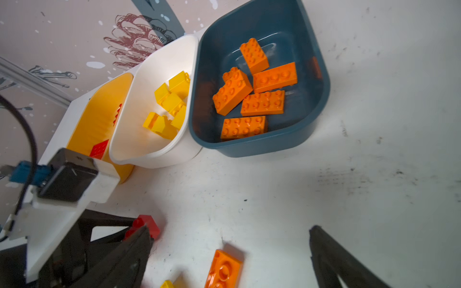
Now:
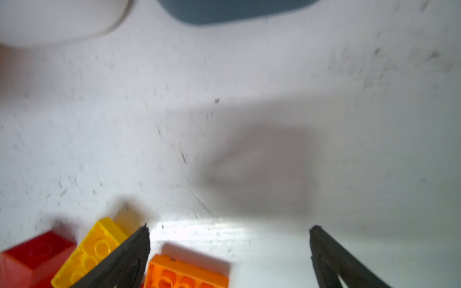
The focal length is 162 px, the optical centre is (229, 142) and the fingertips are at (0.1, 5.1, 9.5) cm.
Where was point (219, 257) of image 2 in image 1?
out of view
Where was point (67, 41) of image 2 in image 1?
[170, 165]
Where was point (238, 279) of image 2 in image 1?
out of view
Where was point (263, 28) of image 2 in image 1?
[274, 156]
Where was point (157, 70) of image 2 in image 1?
[212, 180]
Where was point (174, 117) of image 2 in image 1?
[219, 210]
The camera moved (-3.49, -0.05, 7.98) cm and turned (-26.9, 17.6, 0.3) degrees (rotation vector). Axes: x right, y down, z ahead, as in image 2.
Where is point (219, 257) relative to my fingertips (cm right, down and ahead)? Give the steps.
In image 1: out of view, so can't triangulate
Estimated depth ≈ 13.3 cm
Right of the camera ≈ -0.8 cm
Down from the camera ≈ 8.9 cm
From the fingertips = (right, down, depth) - fingertips = (-0.8, 8.9, 13.3) - (0.1, 5.1, 9.5) = (-0.9, 3.8, 3.8) cm
Between the fingers? no
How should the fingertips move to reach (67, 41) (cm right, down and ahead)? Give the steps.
In image 1: (170, 165)
Lens distortion: small, but non-square pixels can throw off triangulation
Estimated depth ≈ 14.8 cm
Right of the camera ≈ -14.9 cm
Down from the camera ≈ -8.6 cm
From the fingertips = (right, down, depth) - fingertips = (-14.9, -8.6, 14.8) - (0.1, 5.1, 9.5) = (-15.0, -13.7, 5.3) cm
Between the fingers? no
